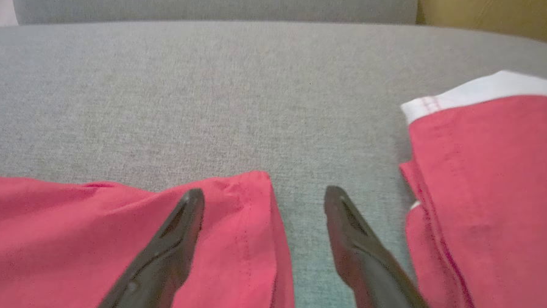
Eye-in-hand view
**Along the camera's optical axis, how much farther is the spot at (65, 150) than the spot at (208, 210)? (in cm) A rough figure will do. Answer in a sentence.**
Seen from the camera, the spot at (65, 150) lies further off than the spot at (208, 210) by about 3 cm.

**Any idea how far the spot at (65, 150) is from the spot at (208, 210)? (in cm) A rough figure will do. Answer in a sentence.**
The spot at (65, 150) and the spot at (208, 210) are 10 cm apart.

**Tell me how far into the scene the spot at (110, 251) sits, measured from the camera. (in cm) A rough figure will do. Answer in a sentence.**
In this image, the depth of the spot at (110, 251) is roughly 13 cm.

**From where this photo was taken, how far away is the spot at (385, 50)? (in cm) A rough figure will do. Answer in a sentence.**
Relative to the camera, the spot at (385, 50) sits at a depth of 25 cm.

